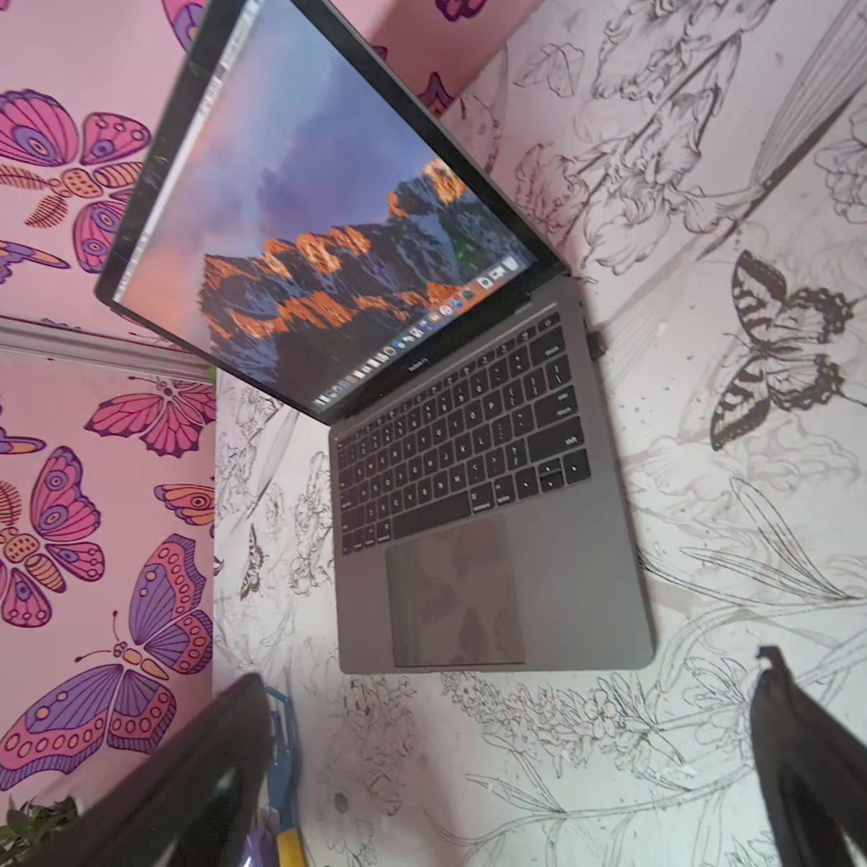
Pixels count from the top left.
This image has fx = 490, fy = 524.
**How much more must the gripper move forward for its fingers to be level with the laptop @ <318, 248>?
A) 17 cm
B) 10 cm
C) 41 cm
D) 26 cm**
D) 26 cm

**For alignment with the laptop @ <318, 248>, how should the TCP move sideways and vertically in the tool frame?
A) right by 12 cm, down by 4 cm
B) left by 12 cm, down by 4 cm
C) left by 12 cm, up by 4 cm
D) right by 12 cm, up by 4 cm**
C) left by 12 cm, up by 4 cm

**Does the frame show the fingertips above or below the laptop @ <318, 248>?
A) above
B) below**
B) below

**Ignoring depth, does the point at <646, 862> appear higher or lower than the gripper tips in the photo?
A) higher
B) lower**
B) lower

